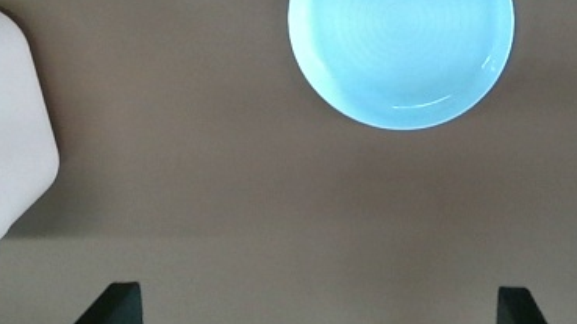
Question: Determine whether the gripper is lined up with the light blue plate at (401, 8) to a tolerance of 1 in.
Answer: nope

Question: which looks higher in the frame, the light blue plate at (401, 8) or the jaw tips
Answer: In the frame, the light blue plate at (401, 8) appears higher than the jaw tips.

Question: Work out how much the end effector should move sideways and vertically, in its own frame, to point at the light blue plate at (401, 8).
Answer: Shift 1.7 in right and 3.1 in up.

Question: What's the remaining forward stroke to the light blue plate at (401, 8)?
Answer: It's 13.8 in.

